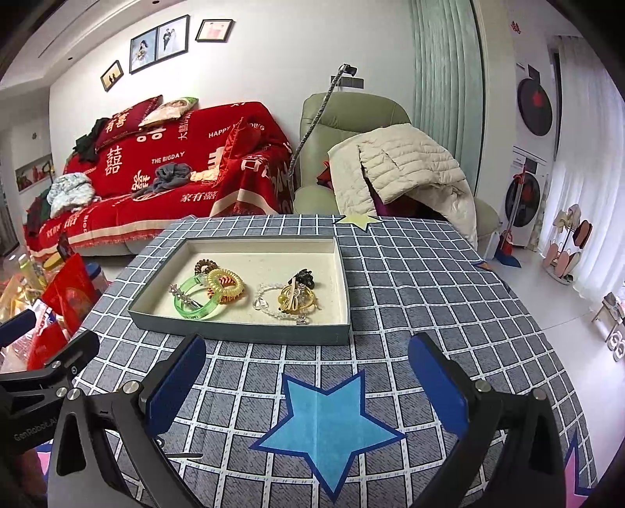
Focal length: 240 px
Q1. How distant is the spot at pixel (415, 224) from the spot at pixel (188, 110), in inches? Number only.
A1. 73.5

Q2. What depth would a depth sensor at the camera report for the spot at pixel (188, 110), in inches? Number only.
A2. 56.4

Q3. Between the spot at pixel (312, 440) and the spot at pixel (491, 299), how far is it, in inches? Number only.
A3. 13.8

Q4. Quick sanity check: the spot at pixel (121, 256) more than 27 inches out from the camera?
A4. yes

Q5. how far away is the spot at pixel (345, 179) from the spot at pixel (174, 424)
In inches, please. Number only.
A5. 33.2

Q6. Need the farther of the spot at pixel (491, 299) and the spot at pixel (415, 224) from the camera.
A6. spot at pixel (415, 224)

